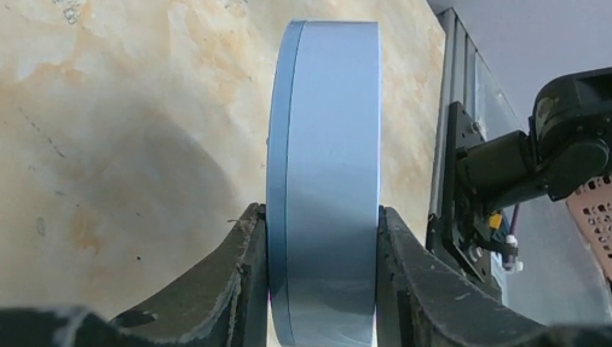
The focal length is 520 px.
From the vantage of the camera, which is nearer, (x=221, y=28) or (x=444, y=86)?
(x=221, y=28)

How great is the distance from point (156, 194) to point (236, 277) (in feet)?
0.41

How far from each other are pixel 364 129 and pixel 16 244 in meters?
0.11

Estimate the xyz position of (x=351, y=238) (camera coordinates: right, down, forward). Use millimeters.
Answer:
(11, 16, 127)

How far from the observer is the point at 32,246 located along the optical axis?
165mm

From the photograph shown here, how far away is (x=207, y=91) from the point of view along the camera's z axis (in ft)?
0.82

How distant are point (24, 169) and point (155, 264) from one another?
5.6 centimetres

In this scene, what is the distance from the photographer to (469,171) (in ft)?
1.52

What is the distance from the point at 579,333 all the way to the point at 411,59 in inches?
19.53

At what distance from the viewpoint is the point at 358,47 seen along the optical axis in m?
0.14

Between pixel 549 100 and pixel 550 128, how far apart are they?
3.6 centimetres

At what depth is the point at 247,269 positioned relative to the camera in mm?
100

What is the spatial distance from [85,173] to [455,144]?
1.228 ft

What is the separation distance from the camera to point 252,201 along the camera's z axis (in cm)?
25.2

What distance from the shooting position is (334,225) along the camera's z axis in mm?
127

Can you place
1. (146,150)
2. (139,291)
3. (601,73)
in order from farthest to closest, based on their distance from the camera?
(601,73), (146,150), (139,291)

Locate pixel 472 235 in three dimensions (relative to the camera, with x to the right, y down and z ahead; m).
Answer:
(0.140, 0.051, 0.436)

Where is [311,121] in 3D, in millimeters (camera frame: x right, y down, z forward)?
(1, -13, 129)

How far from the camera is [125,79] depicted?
0.703 feet

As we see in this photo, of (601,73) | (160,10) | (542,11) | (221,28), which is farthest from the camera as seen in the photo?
(542,11)

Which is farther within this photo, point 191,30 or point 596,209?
point 596,209

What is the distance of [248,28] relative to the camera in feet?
0.98

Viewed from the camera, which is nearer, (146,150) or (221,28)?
(146,150)
